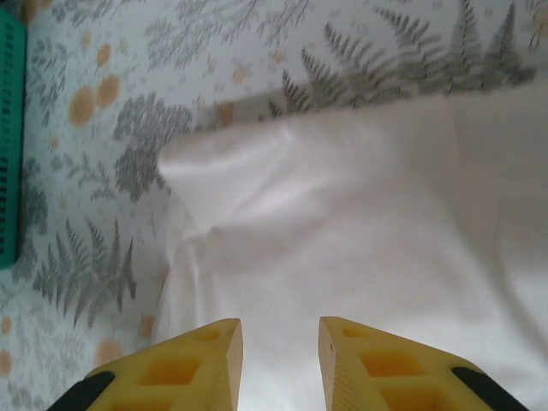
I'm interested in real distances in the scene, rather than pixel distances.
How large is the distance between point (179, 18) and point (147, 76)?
0.05 meters

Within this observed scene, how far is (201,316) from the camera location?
20.8 cm

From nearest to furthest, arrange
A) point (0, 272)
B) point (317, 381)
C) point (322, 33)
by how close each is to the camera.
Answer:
point (317, 381) → point (322, 33) → point (0, 272)

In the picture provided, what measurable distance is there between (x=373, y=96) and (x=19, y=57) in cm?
40.4

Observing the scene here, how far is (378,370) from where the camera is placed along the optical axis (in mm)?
72

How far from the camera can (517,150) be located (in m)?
0.15

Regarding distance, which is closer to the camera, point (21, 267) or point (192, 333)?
point (192, 333)

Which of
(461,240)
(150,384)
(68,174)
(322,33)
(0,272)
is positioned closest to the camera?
(150,384)

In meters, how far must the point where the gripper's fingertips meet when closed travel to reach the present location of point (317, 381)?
0.10

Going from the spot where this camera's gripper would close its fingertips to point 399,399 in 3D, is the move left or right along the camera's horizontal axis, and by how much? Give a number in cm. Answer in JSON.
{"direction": "right", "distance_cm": 2.0}

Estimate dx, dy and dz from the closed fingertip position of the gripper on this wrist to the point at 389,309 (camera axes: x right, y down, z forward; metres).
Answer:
(0.053, 0.014, 0.066)

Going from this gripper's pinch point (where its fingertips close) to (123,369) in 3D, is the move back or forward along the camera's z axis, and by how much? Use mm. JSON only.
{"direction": "back", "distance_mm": 29}

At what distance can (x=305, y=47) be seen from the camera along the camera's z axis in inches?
8.34

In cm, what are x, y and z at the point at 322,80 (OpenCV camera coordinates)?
(2.8, -7.7, 20.4)

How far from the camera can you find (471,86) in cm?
16.6

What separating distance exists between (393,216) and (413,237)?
1.3 centimetres

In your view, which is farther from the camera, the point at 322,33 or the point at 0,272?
the point at 0,272

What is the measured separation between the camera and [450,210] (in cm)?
15.1

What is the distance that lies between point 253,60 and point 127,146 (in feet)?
0.44

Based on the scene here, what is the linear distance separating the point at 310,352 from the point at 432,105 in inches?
5.47

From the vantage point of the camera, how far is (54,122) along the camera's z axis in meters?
0.34

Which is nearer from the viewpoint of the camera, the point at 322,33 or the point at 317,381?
the point at 317,381

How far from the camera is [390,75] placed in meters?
0.18

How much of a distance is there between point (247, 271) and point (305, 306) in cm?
3.9

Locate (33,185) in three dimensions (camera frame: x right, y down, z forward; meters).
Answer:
(-0.260, -0.021, 0.354)

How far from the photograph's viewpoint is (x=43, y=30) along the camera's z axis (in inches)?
14.56

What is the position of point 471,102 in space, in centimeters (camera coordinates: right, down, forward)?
(9.3, -4.9, 15.8)
